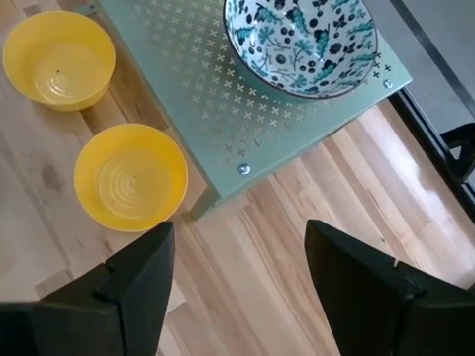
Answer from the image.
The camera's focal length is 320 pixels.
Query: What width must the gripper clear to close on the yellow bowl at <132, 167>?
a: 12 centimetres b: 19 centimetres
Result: a: 12 centimetres
